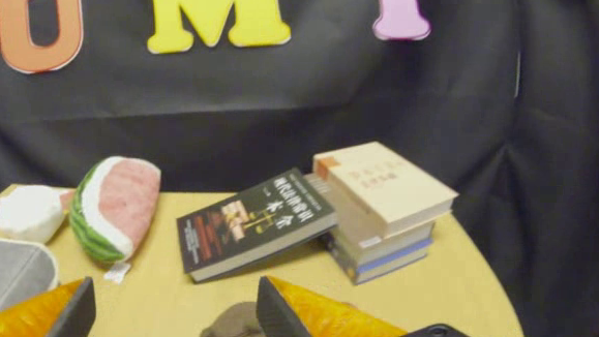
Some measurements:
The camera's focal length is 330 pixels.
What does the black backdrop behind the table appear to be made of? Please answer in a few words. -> Fabric or cloth
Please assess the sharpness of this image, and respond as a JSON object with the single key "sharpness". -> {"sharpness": "somewhat soft and slightly blurry"}
the wooden table at <156, 314> vs the dark book at <253, 224>, which is further away -> dark book
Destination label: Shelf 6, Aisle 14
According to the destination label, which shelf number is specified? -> The label specifies shelf 6.
Now determine: the spot at pixel <1, 65> or the watermelon-slice plush at <115, 209>, which is farther from the camera? -> spot at pixel <1, 65>
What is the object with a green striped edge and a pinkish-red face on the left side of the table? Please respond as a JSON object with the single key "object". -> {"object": "watermelon-slice plush"}
